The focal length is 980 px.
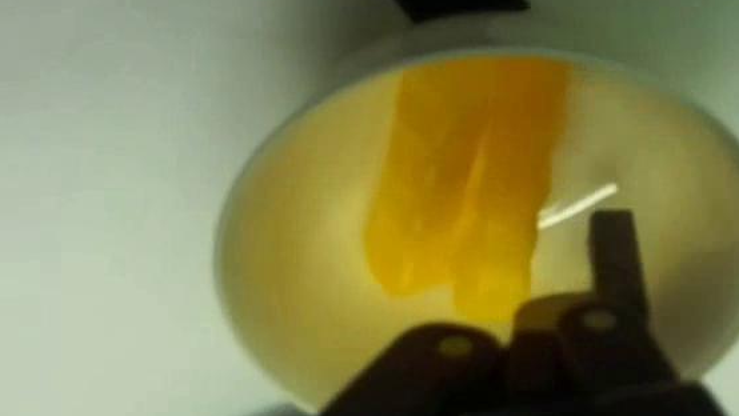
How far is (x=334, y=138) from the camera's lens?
156mm

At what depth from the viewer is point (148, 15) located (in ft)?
0.53

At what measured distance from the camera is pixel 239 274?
151mm

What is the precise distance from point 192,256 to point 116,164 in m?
0.02

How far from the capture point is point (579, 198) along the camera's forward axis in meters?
0.17

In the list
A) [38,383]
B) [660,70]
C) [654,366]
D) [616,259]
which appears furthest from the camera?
[38,383]

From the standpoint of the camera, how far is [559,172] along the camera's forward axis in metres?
0.17

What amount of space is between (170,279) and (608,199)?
0.286 ft

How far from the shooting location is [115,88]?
0.17 m

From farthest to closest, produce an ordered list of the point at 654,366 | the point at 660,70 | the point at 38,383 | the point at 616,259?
the point at 38,383 → the point at 660,70 → the point at 616,259 → the point at 654,366

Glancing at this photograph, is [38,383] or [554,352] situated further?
[38,383]

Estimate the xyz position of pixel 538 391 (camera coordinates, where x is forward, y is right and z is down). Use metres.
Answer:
(0.121, 0.021, 0.023)

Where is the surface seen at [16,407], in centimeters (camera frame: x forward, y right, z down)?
(22.7, -7.2, 4.2)

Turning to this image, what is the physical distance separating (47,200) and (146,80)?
3.3cm

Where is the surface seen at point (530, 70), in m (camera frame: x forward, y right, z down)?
(0.154, 0.026, -0.022)

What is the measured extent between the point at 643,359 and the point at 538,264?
6.3 cm

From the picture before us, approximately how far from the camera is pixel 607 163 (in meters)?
0.16

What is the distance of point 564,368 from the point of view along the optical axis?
0.12 meters

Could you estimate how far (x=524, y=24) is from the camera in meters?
0.15

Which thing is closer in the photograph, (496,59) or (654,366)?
(654,366)

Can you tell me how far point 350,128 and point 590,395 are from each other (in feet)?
0.22
